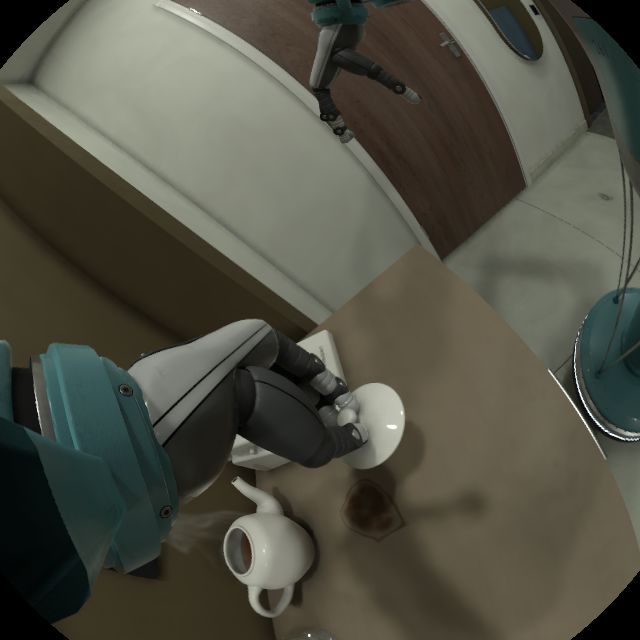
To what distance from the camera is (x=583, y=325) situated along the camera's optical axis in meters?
0.447

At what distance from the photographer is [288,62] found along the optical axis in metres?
0.588

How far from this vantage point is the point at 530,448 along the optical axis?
141 millimetres

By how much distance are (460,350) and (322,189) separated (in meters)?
0.964

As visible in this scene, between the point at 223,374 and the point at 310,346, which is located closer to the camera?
the point at 223,374

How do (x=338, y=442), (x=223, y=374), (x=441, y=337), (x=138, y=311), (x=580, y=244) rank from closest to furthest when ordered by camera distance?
(x=223, y=374) < (x=338, y=442) < (x=441, y=337) < (x=138, y=311) < (x=580, y=244)

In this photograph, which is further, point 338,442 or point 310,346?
point 310,346

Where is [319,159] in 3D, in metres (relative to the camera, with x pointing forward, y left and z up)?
(0.892, 0.002, 0.685)

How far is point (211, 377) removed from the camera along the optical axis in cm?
6.8

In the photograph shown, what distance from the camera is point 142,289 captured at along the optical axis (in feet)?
1.185

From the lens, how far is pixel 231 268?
0.407 metres

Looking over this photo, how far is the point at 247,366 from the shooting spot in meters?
0.092

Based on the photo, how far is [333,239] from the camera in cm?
114.0

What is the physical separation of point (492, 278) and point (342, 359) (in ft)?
3.534

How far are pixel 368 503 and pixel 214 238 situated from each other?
96.0 centimetres

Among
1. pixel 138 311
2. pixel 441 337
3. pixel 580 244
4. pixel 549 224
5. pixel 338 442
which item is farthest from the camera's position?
pixel 549 224

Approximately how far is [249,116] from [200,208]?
45.9cm

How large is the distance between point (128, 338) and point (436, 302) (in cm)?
50.0

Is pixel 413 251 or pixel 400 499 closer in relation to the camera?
pixel 400 499

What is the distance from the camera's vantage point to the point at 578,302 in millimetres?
614

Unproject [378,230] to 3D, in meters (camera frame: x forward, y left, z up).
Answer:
(1.142, -0.291, 0.446)

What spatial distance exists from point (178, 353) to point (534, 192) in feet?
6.070

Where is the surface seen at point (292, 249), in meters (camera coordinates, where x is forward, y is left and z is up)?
(1.139, 0.132, 0.338)
